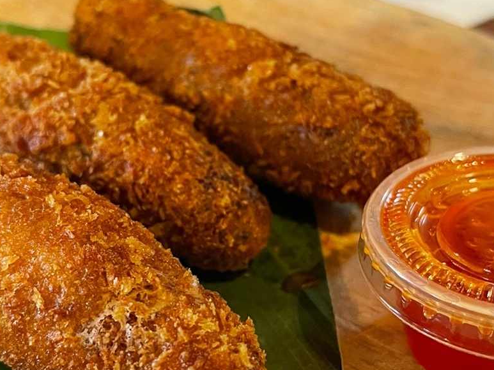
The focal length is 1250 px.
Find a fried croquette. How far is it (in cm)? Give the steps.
Location: (257, 94)
Edges: (78, 9), (399, 166)
Size in the image = sqrt((399 - 78)^2 + (166 - 9)^2) = 357 px
True size ≈ 9.4 cm
Distance from the camera = focal length * true size / size in the image = 1250 * 9.4 / 357 = 32.9 cm
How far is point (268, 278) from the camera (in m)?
0.315
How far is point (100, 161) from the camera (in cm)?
31.0
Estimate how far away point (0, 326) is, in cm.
27.9
